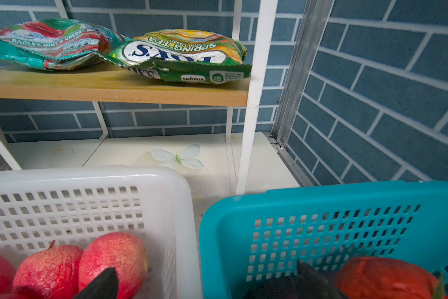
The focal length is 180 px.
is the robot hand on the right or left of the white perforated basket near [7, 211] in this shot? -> Right
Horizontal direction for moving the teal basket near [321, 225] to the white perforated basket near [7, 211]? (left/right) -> Left
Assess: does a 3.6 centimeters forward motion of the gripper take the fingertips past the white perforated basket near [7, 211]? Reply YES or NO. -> NO
